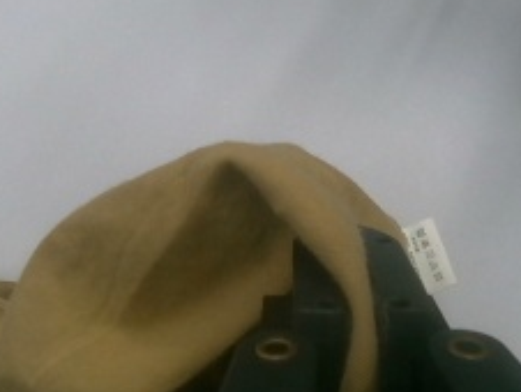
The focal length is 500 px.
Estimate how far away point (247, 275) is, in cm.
11.0
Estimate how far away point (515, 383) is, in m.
0.064
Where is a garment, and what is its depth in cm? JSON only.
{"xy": [180, 275], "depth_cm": 10.6}
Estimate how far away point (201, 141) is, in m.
0.281
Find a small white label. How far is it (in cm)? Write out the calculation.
Location: (432, 252)
Opposite edges: (416, 224), (441, 286)
Size in pixels = sqrt((441 - 416)**2 + (286 - 224)**2) = 67 px
True size ~ 3.5 cm
Distance from the camera = focal length * true size / size in pixels = 500 * 3.5 / 67 = 26.1 cm
